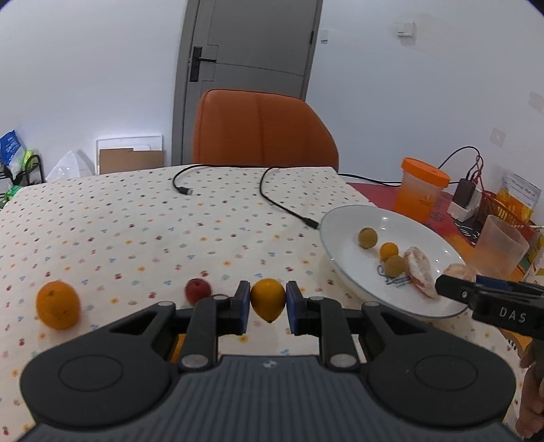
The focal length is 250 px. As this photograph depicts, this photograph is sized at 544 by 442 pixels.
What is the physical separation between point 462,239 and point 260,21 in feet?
5.40

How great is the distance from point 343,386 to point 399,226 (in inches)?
13.34

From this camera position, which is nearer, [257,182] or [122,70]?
[257,182]

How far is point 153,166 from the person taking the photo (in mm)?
1469

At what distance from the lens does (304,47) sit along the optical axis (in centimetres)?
142.1

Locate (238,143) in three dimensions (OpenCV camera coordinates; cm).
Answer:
(-7.7, -20.4, 59.9)

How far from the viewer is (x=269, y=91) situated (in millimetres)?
1533

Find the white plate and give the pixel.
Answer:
(343, 262)

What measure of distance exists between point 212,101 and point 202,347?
0.58 meters

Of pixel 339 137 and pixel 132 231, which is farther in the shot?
pixel 339 137

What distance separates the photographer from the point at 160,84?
50.64 inches

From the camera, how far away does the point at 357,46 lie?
105.4cm

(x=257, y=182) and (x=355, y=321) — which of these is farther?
(x=257, y=182)

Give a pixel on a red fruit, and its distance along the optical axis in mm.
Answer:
(198, 289), 203 mm

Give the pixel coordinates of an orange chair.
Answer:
(262, 131)

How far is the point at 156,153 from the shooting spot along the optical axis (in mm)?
1446

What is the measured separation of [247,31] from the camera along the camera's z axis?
125.4 centimetres

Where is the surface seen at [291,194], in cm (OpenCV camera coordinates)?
(3.8, -5.5, 42.8)

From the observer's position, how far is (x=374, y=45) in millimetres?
943

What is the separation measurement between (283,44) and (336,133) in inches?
29.08

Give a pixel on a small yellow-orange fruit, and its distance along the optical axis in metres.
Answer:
(268, 299), 0.133 metres
